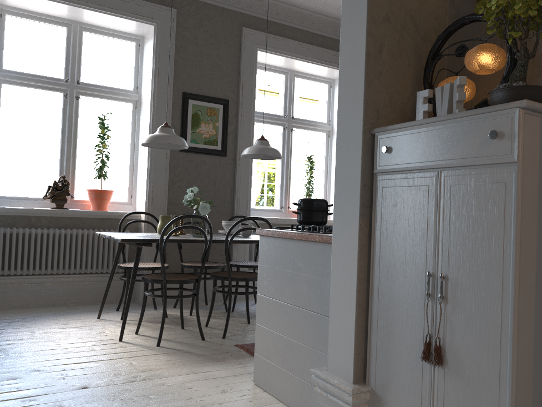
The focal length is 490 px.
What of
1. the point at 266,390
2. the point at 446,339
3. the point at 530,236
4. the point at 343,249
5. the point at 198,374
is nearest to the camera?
the point at 530,236

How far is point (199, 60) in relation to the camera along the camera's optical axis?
5.17 meters

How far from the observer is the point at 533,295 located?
1407 mm

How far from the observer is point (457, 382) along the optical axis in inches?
60.2

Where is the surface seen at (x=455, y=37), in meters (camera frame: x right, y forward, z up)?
(0.81, 2.12, 0.73)

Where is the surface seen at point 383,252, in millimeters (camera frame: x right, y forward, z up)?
(428, 1853, -186)

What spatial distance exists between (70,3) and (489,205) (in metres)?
4.36

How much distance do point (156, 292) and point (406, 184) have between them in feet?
12.0

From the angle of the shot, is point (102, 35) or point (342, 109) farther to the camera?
point (102, 35)

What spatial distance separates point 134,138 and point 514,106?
4.42 metres

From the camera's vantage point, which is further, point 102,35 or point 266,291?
point 102,35

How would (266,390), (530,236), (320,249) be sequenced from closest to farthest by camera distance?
(530,236)
(320,249)
(266,390)

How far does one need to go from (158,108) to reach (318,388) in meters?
3.61

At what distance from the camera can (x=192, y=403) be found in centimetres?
242

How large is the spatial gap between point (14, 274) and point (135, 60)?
243 centimetres

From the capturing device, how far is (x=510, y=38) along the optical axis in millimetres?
1578

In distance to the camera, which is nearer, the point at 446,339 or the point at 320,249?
the point at 446,339

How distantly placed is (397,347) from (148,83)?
4.04 meters

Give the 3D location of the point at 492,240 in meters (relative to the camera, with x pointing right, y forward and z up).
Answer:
(0.66, 1.44, -0.11)

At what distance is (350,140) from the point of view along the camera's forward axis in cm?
199

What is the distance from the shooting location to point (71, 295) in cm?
476

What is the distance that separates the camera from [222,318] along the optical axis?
438 cm

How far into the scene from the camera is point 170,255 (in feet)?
16.5
